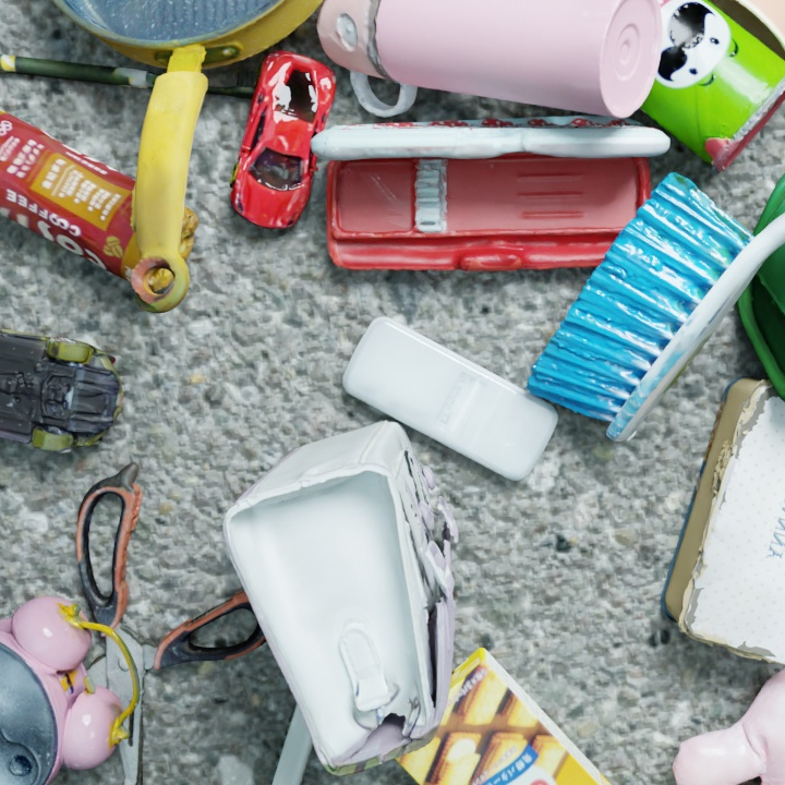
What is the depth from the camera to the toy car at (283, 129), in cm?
61.4
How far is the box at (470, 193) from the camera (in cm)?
58.7
